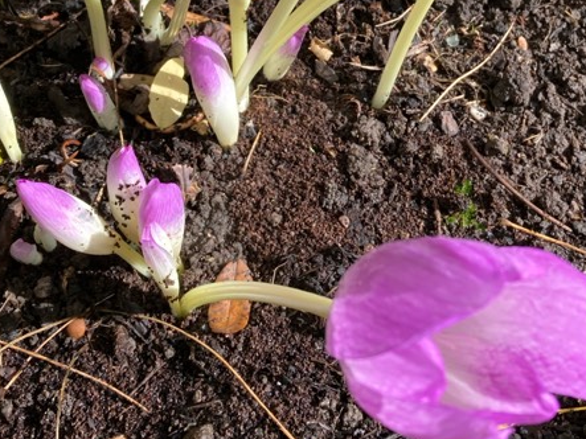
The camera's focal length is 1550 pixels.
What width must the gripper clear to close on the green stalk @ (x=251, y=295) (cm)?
0.4 cm.
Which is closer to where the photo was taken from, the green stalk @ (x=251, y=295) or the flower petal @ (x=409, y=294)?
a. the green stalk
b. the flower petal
b
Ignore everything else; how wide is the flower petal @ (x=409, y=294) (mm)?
19 mm.
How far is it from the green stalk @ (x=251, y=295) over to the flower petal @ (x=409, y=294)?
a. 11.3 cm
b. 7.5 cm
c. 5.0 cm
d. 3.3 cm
b
